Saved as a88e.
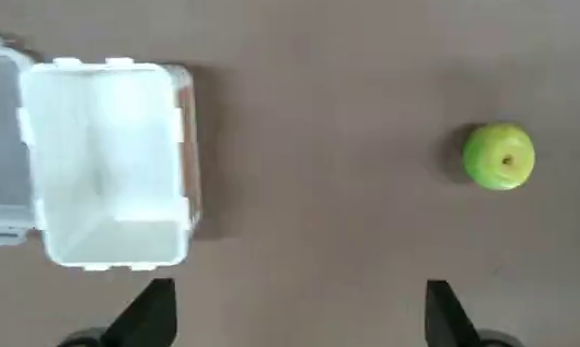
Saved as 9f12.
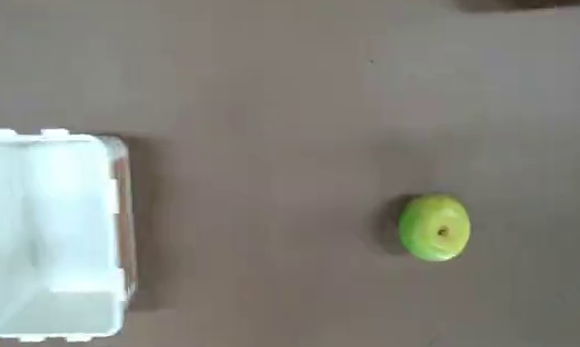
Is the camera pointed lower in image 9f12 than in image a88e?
no
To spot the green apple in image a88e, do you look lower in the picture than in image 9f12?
no
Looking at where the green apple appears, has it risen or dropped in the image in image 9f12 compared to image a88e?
dropped
